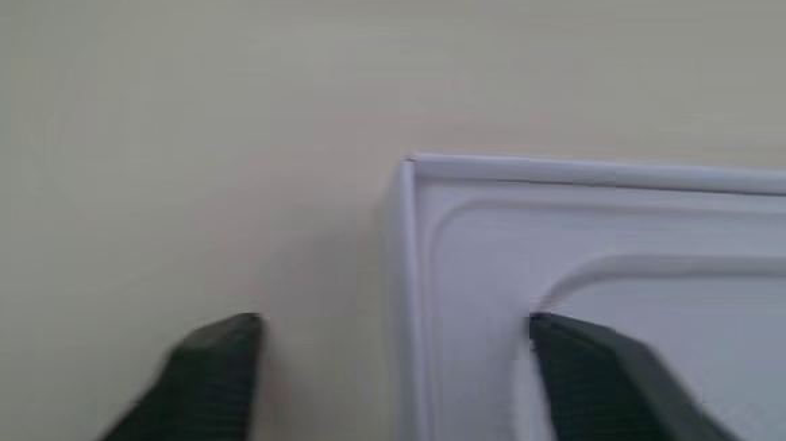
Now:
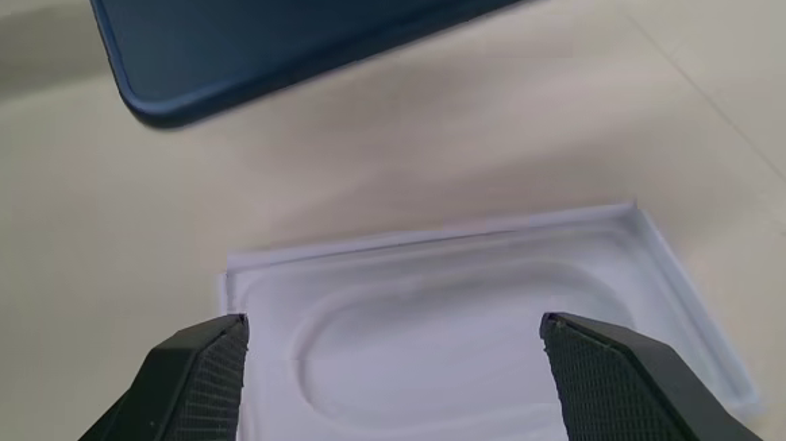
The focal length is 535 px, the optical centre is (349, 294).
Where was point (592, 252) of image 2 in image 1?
out of view
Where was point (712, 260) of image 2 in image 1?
out of view
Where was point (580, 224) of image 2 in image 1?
out of view
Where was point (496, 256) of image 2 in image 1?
out of view
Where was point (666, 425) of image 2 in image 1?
on the gripper
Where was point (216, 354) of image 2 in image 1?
on the gripper
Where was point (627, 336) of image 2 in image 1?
on the gripper
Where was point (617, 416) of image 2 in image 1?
on the gripper
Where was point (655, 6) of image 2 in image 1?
out of view
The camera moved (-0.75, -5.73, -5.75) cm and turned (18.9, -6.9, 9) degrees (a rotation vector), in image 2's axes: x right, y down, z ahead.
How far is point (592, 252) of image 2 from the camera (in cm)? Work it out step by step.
Same point in image 1: out of view, so can't triangulate
Depth ≈ 22.2 cm
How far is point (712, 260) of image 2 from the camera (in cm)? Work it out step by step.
Same point in image 1: out of view, so can't triangulate
Depth ≈ 21.8 cm
